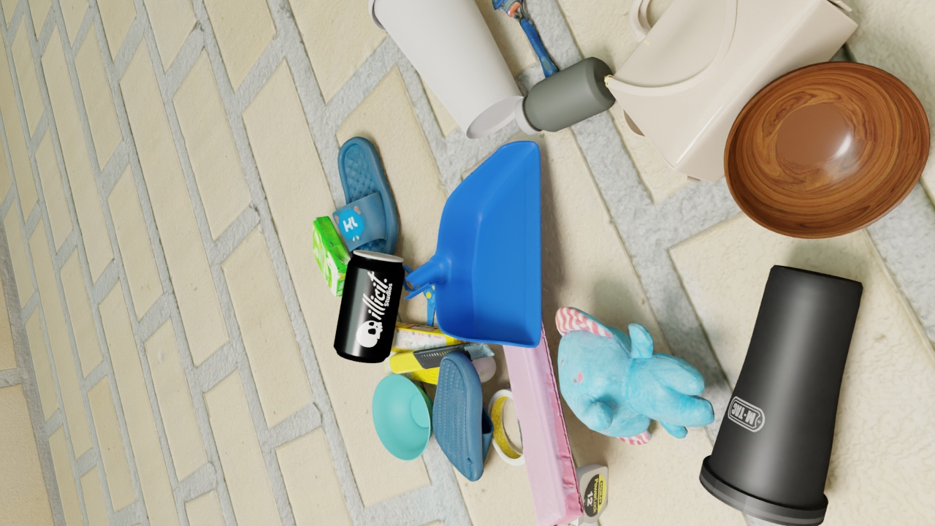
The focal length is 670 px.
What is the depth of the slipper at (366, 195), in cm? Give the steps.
Opposite edges: (360, 136), (351, 251)
Real size across the view ≈ 17.0 cm
Size in pixels = √((360 − 351)² + (251 − 136)²) = 115 px
Depth = focal length × real size / size in pixels = 670 × 17.0 / 115 = 99.0 cm
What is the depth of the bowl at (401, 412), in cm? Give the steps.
Opposite edges: (402, 375), (403, 460)
Real size across the view ≈ 12.2 cm
Size in pixels = √((403 − 402)² + (460 − 375)²) = 85 px
Depth = focal length × real size / size in pixels = 670 × 12.2 / 85 = 96.2 cm
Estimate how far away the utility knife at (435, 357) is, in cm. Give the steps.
Opposite edges: (387, 365), (491, 350)
Real size across the view ≈ 13.8 cm
Size in pixels = √((491 − 387)² + (365 − 350)²) = 105 px
Depth = focal length × real size / size in pixels = 670 × 13.8 / 105 = 88.1 cm
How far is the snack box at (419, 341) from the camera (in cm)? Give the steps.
Opposite edges: (397, 322), (462, 342)
Real size across the view ≈ 9.7 cm
Size in pixels = √((462 − 397)² + (342 − 322)²) = 68 px
Depth = focal length × real size / size in pixels = 670 × 9.7 / 68 = 95.6 cm
